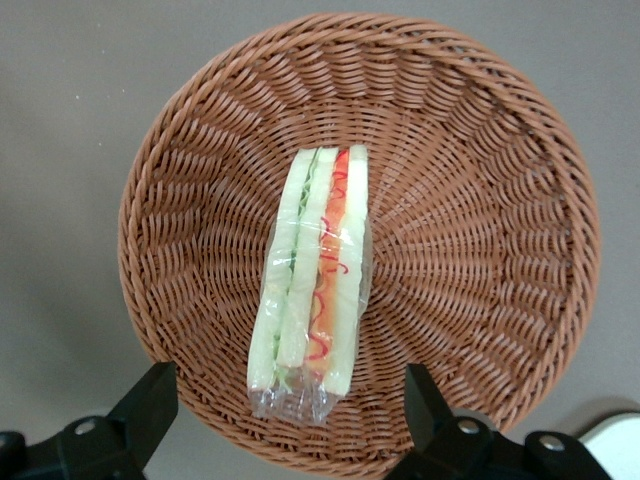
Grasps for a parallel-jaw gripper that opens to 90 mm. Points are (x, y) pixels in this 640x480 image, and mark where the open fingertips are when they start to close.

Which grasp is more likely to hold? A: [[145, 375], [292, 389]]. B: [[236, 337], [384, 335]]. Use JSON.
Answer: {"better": "B", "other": "finger_hits_object"}

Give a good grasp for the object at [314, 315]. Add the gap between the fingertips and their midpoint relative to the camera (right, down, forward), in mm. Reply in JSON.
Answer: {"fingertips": [[245, 270], [385, 269]], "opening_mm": 74, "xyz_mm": [-4, 13, 202]}

